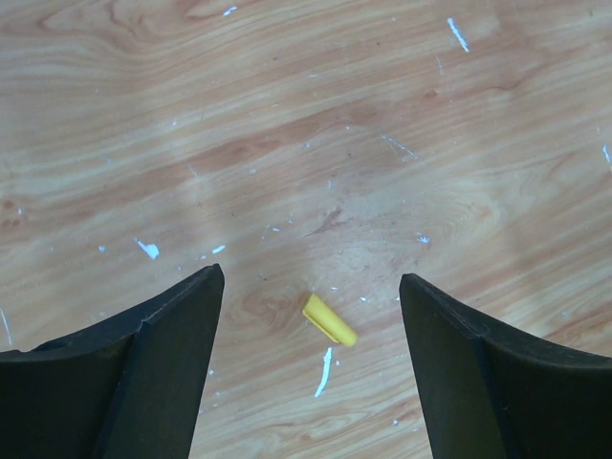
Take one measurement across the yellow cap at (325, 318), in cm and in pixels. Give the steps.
Physical size ~ 4.0 cm
Edge pixels: (307, 302), (352, 344)
Apparent size = sqrt((352 - 307)**2 + (344 - 302)**2) = 62 px
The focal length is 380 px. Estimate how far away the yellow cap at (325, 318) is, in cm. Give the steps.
Depth = focal length * physical size / apparent size = 380 * 4.0 / 62 = 24.5 cm
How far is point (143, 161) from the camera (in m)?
0.230
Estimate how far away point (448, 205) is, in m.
0.258
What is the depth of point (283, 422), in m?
0.243
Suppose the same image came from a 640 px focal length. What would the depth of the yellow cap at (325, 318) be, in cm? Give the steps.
Depth = focal length * physical size / apparent size = 640 * 4.0 / 62 = 41.3 cm
